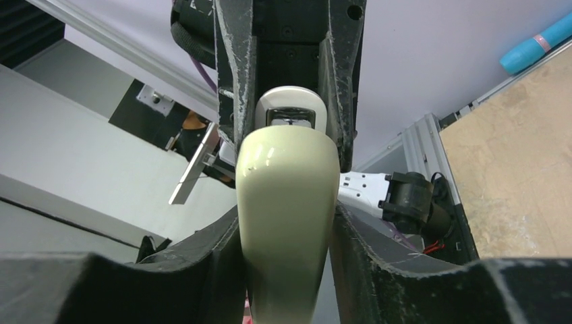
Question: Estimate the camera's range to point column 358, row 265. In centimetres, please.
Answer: 7.2

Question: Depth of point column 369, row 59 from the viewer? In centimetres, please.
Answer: 61.8

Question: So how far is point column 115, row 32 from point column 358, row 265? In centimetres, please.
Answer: 76.4

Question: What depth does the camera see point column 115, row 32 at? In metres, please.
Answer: 0.637

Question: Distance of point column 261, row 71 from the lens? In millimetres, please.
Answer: 168

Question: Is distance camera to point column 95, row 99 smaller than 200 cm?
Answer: No.

